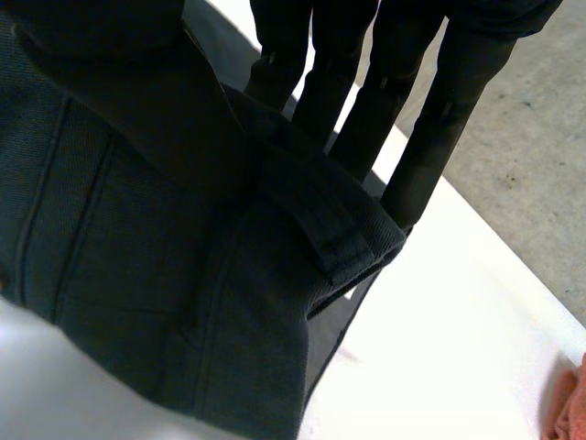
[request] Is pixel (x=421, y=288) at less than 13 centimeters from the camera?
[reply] nope
